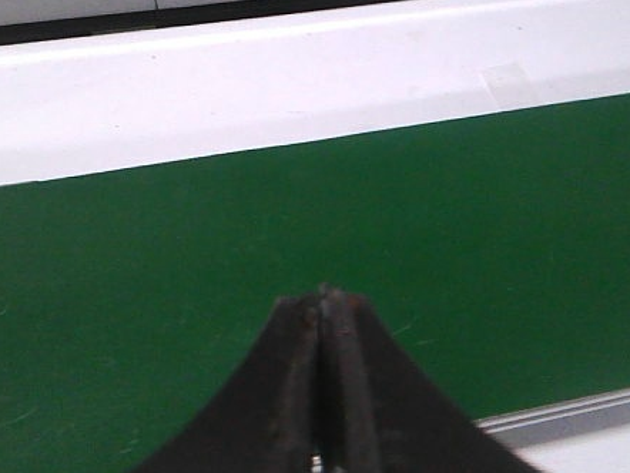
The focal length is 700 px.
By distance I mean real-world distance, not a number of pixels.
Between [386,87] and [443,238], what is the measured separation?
17.1 centimetres

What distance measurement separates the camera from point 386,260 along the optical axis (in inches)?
12.79

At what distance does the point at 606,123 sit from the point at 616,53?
6.01 inches

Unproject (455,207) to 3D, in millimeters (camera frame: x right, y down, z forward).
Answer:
(68, -14, 341)

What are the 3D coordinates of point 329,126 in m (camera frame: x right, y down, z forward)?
(0.010, -0.071, 0.449)

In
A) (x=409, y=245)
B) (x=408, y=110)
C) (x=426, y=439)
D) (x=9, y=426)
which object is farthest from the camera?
(x=408, y=110)

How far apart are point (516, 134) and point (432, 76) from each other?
0.414ft

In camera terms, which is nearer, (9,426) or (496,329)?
(9,426)

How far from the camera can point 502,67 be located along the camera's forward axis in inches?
18.99

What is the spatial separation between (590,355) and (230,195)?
6.94 inches

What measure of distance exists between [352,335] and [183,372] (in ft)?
0.693

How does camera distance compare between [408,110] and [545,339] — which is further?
[408,110]

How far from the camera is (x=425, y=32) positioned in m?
0.497

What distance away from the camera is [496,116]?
371 mm

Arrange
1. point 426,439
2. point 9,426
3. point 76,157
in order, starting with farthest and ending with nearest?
point 76,157 → point 9,426 → point 426,439

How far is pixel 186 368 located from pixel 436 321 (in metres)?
0.109

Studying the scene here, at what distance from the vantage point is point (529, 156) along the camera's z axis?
35.8 cm

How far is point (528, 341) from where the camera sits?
1.007 feet

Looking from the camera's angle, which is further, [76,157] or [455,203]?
[76,157]

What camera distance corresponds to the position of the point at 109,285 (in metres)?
0.312

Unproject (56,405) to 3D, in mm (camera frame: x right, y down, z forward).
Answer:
(-102, 66, 285)

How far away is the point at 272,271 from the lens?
320 mm

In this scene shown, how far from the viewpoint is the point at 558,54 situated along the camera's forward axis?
491mm
